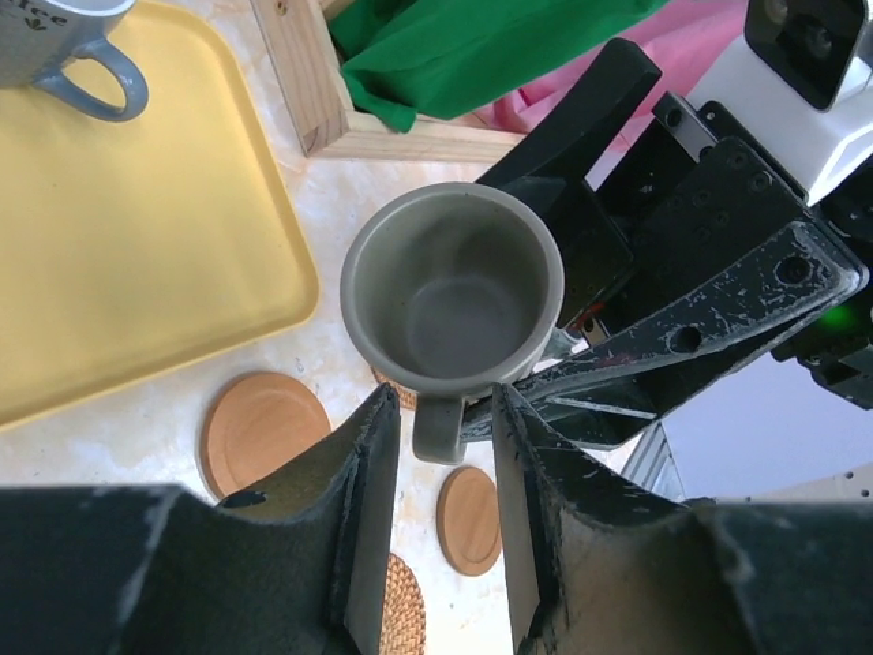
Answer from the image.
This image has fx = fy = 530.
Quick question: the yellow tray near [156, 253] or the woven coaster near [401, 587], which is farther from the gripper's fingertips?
the woven coaster
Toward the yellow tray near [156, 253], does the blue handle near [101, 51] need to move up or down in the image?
down
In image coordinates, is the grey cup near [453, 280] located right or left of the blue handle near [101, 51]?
right
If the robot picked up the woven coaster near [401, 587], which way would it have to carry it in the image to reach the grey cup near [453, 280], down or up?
up
